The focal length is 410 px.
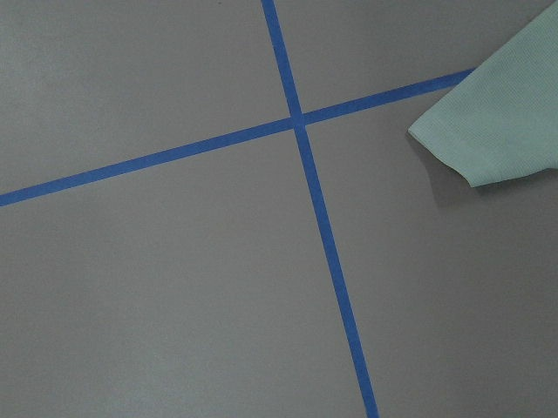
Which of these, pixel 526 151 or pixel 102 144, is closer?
pixel 526 151

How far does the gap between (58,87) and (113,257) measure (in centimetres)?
15.5

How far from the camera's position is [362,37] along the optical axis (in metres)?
0.338

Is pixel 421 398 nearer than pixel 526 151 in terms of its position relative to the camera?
No

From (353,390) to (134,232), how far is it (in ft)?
0.762

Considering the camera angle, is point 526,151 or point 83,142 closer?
point 526,151

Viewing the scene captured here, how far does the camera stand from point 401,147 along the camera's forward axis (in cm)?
33.9

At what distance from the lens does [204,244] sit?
0.349m

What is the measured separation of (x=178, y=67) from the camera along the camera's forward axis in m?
0.346

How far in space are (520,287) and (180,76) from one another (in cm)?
33.6

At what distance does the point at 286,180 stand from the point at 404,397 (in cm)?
21.0

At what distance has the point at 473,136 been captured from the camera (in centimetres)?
32.9

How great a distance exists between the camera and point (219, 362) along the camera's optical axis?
0.352m

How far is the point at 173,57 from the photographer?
34.6 cm

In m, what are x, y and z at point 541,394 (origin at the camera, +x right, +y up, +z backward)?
(0.221, -0.155, -0.339)

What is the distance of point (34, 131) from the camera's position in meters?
0.353

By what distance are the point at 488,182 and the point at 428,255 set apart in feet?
0.246

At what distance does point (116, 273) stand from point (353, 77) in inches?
10.36

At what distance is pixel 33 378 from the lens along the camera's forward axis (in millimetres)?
361

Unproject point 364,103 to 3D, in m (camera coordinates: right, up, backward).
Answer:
(0.071, 0.090, -0.339)

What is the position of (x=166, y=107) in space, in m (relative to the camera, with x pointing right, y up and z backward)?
(-0.097, 0.089, -0.347)
